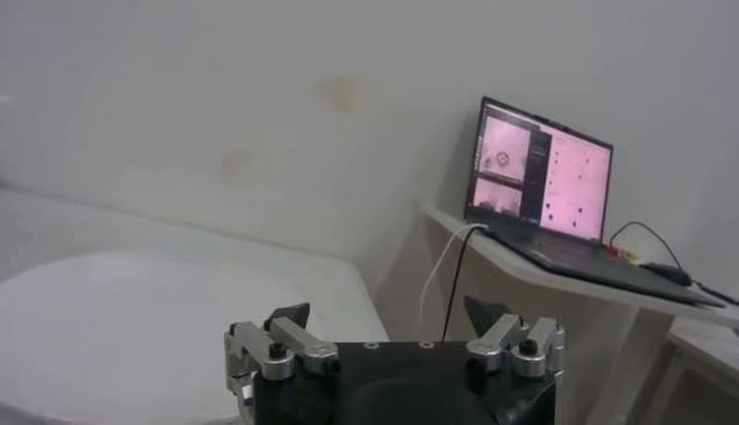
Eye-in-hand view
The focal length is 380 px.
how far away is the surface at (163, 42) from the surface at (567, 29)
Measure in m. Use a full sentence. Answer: The vector from the surface at (567, 29) to the surface at (163, 42) has a length of 0.82 m.
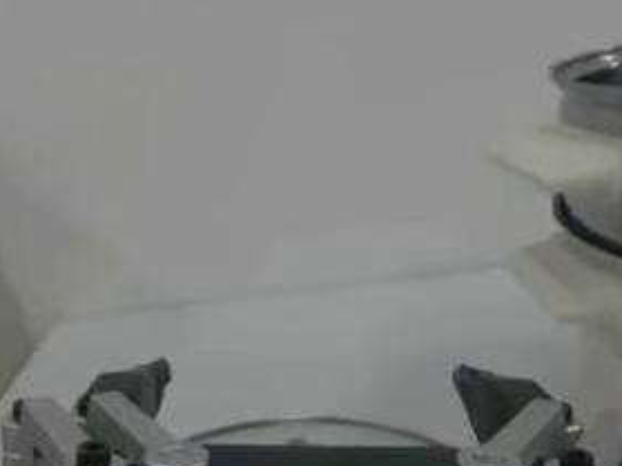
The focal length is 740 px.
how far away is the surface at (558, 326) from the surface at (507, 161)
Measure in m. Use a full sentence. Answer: The vector from the surface at (507, 161) to the surface at (558, 326) has a length of 0.28 m.
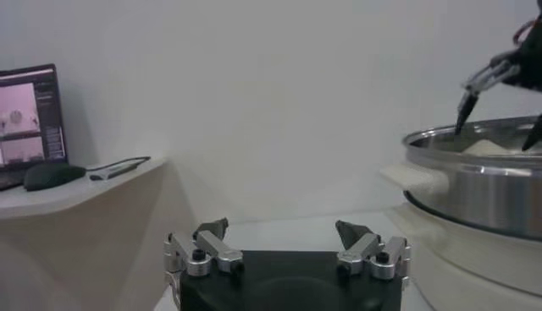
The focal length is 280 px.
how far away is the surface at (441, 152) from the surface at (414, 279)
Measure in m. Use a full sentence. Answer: The vector from the surface at (414, 279) to the surface at (441, 152) has a length of 0.23 m.
